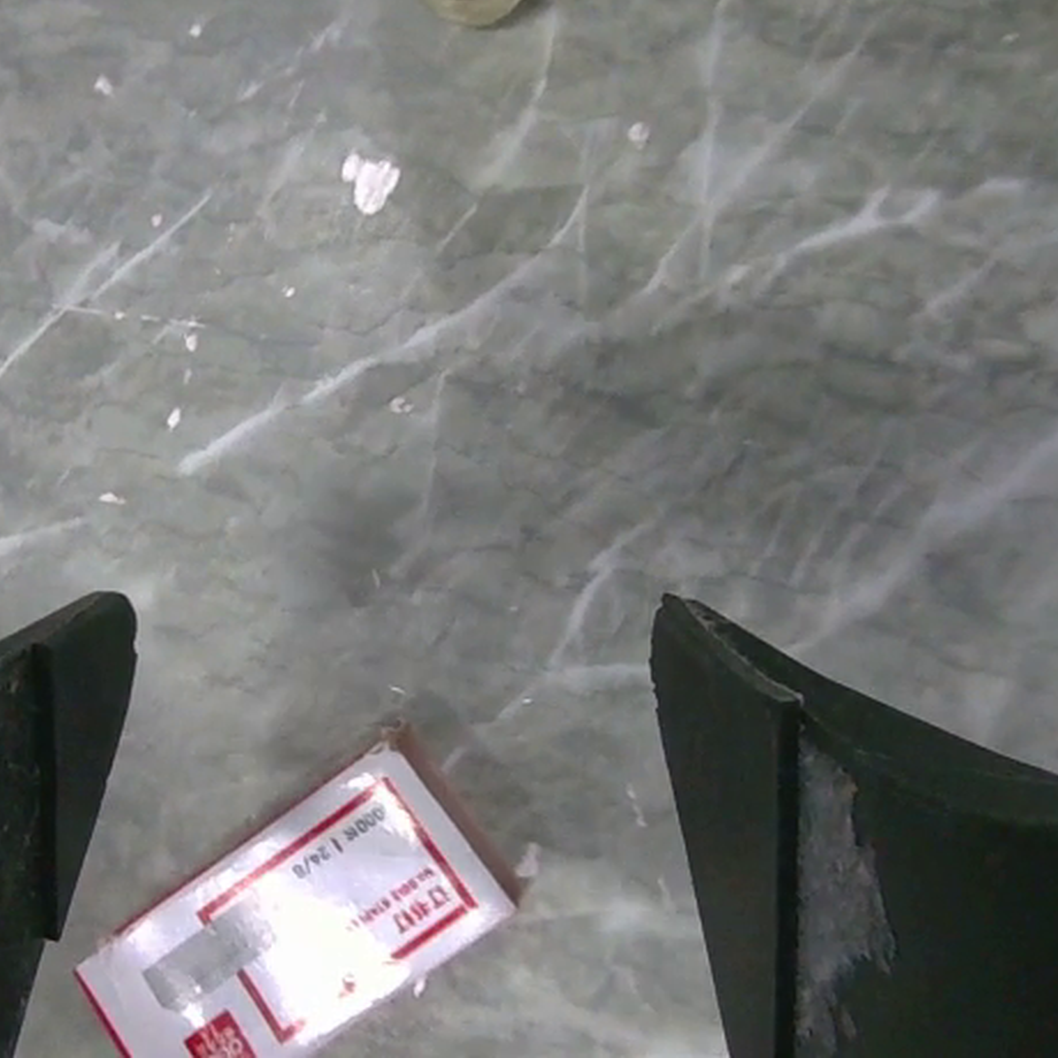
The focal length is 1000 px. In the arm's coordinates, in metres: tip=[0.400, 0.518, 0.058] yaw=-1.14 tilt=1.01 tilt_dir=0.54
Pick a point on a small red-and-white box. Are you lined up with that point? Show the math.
Small red-and-white box: at (297, 932)
Spot straight below the gripper: (435, 628)
Offset right in the image ≈ -0.022 m
Offset up in the image ≈ -0.053 m
Image right, in the arm's axes = (cos(yaw), sin(yaw)) = (cos(-1.14), sin(-1.14)) = (0.418, -0.909)
Image up, in the arm's axes = (-sin(yaw), cos(yaw)) = (0.909, 0.418)
Move = offset right × image right + offset up × image up = -0.022 × (0.418, -0.909) + (-0.053) × (0.909, 0.418) = (-0.057, -0.002) m
Target = tip + move = (0.400, 0.518) + (-0.057, -0.002) = (0.343, 0.516) m
Distance to move = √((-0.057)² + (-0.002)²) = 0.057 m
Lined up (within 0.02 m)? 0.057 ≥ 0.02, so no
